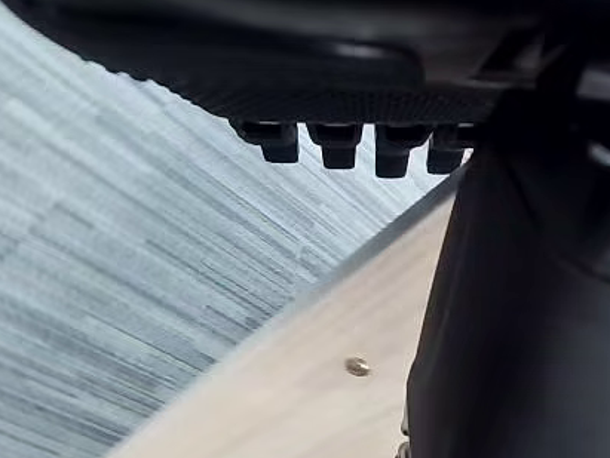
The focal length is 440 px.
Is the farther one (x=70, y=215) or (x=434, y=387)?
(x=70, y=215)

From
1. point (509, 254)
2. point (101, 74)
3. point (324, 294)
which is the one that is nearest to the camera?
point (509, 254)

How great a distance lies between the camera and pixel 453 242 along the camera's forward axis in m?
0.059

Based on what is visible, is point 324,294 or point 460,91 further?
point 324,294

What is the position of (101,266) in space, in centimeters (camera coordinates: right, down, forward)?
(-35.4, 6.6, 85.0)

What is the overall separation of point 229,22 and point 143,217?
3.135 ft

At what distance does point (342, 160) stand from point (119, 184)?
90.9 centimetres

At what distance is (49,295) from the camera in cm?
78.2

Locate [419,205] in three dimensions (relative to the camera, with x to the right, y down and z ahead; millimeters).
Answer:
(30, -6, 111)

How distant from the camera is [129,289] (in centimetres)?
85.4

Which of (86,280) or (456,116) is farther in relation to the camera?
(86,280)

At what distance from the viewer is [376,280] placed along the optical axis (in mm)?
120

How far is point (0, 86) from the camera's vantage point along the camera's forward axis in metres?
0.917

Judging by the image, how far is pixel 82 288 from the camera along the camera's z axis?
81.4 centimetres

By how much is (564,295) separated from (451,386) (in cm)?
2.0

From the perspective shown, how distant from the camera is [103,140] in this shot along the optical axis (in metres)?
0.995

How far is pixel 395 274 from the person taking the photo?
0.385 feet

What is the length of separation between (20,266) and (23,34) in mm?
529

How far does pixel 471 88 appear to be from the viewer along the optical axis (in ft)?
0.169

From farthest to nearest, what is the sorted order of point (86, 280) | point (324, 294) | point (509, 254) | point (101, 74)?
point (101, 74), point (86, 280), point (324, 294), point (509, 254)

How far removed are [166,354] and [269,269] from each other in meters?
0.323

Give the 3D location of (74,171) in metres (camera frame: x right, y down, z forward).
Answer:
(-0.427, -0.109, 0.916)
